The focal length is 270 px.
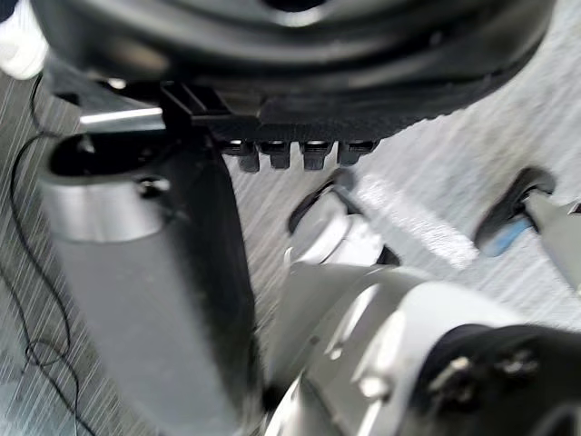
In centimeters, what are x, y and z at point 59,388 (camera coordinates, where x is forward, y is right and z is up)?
(82.0, -72.3, -50.6)

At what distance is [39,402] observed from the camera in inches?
33.39

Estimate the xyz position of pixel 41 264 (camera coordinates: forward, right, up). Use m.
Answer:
(0.717, -0.674, -0.112)

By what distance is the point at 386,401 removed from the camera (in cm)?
8.1

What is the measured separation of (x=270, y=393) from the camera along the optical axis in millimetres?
102

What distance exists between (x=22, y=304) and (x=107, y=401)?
1.216ft

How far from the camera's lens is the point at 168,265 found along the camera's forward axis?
49 millimetres

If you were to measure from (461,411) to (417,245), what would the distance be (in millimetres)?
568

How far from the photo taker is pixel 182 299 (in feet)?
0.17

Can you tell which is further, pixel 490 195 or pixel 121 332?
pixel 490 195

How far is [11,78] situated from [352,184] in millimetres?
819

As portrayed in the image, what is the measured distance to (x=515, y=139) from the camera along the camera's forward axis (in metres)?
0.51

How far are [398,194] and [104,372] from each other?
92.5 cm

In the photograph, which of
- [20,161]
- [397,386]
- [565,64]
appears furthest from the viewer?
[20,161]

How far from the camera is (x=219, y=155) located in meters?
0.06

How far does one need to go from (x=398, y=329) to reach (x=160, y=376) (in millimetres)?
77

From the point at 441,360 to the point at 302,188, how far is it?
0.52m

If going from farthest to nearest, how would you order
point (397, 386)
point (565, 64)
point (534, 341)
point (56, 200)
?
point (565, 64) → point (397, 386) → point (534, 341) → point (56, 200)

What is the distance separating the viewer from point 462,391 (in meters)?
0.07

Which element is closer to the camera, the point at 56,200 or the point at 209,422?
the point at 56,200

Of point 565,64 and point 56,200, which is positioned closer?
point 56,200

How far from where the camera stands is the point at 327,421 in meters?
0.09

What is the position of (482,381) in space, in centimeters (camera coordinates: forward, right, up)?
(6.6, 4.5, -3.8)
